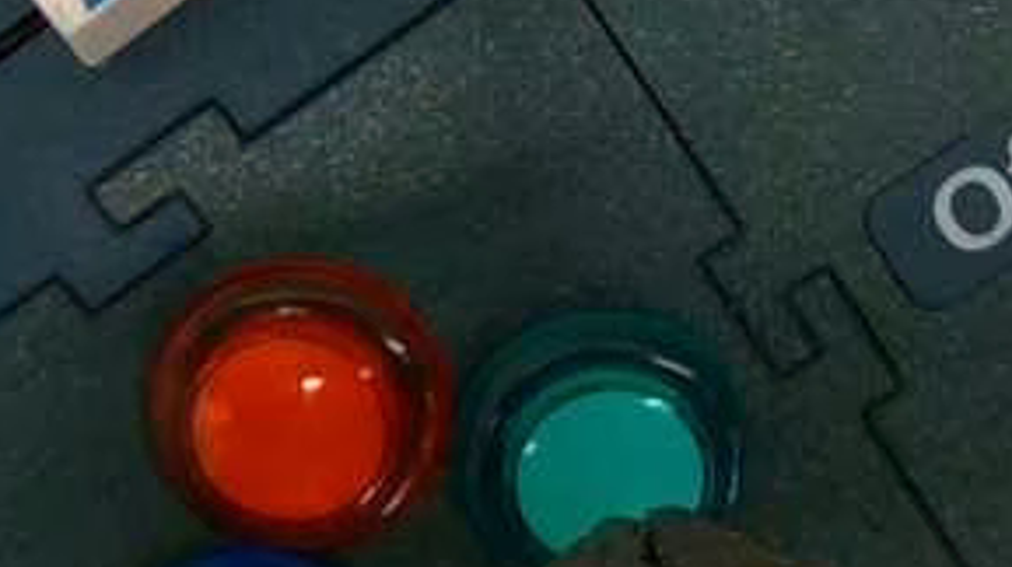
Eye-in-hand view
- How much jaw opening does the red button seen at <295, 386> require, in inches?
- 1.2 inches.
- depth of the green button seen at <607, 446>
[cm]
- 15.6 centimetres.
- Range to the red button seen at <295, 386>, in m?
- 0.153 metres.
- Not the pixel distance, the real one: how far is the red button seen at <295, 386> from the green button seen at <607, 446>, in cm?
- 3.2 centimetres.
